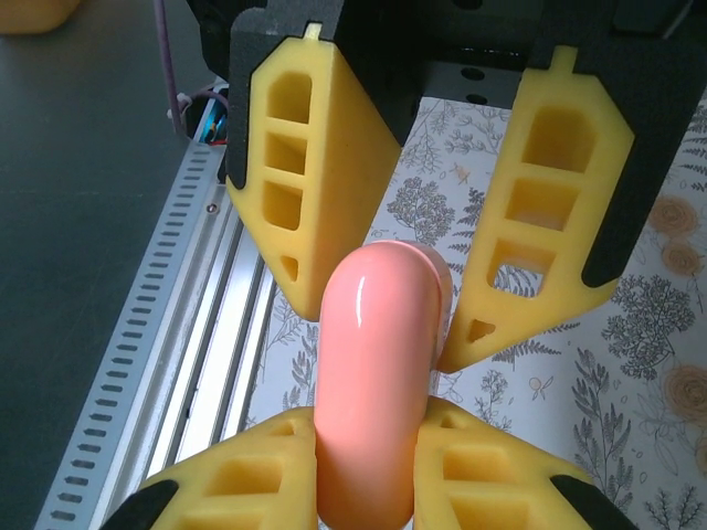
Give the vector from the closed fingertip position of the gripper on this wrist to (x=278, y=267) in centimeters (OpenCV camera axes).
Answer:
(-1.9, -3.5, 0.8)

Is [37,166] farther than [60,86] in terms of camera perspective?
No

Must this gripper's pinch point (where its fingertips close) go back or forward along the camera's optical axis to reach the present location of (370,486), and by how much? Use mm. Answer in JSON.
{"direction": "back", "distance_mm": 19}

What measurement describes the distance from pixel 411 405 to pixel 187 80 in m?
0.54

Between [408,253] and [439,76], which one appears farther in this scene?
[439,76]

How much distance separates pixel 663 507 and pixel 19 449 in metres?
0.45

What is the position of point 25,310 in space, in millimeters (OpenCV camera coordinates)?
(-294, 41, 379)

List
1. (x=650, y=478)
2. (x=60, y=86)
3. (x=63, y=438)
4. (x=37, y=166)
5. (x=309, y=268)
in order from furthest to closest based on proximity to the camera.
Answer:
(x=60, y=86), (x=37, y=166), (x=63, y=438), (x=650, y=478), (x=309, y=268)

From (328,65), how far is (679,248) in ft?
1.20

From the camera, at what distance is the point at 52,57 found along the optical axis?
556 millimetres

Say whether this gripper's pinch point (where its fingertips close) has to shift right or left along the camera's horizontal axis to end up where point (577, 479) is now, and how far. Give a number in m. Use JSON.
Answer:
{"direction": "right", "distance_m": 0.031}

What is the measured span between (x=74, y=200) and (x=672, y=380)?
0.54 meters

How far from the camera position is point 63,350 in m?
0.36

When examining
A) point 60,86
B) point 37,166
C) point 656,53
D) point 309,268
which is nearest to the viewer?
point 656,53

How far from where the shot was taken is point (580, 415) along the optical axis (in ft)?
0.95

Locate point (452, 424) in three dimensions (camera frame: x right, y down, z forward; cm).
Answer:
(1.8, 3.1, 8.3)

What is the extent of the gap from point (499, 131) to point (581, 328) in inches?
7.98

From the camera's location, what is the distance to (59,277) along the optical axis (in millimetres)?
392

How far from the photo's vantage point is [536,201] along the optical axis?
0.08m

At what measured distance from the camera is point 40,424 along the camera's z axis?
330mm

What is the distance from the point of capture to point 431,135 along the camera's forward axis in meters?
0.42

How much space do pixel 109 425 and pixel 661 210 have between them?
472 millimetres

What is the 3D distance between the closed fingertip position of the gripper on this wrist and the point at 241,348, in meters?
0.27

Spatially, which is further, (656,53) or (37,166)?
(37,166)

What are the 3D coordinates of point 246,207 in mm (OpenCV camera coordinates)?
(-25, -13, 100)

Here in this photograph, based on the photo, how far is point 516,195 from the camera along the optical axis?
0.260ft

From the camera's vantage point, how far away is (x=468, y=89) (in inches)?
4.91
